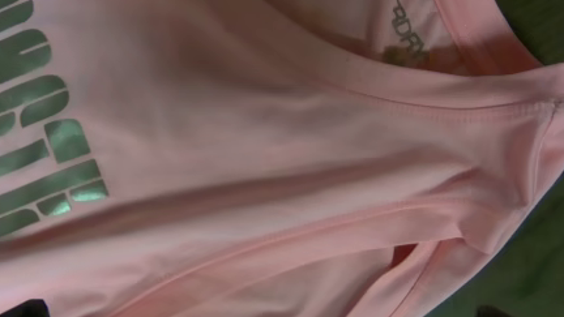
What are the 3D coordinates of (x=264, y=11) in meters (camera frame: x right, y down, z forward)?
(-0.008, -0.067, 0.198)

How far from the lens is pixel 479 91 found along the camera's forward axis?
0.643 feet

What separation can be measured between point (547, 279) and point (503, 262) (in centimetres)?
2.4

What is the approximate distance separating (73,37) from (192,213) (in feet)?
0.32

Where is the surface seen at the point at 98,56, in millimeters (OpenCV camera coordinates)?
(-85, -47, 193)

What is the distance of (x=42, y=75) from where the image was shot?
19.2 cm

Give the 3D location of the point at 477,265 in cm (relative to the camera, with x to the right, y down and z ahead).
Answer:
(9.2, 5.1, 20.1)

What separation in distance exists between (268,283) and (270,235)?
0.02m

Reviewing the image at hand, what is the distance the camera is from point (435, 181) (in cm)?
20.1

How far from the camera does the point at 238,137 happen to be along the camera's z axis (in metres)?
0.20

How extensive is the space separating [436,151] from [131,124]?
5.62 inches

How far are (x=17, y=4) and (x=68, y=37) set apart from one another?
0.090 feet

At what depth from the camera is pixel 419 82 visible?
198mm

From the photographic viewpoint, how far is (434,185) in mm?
201

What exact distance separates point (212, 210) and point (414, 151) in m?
0.10

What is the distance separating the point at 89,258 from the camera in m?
0.19

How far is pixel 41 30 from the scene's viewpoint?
7.54 inches

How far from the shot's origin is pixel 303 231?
197mm
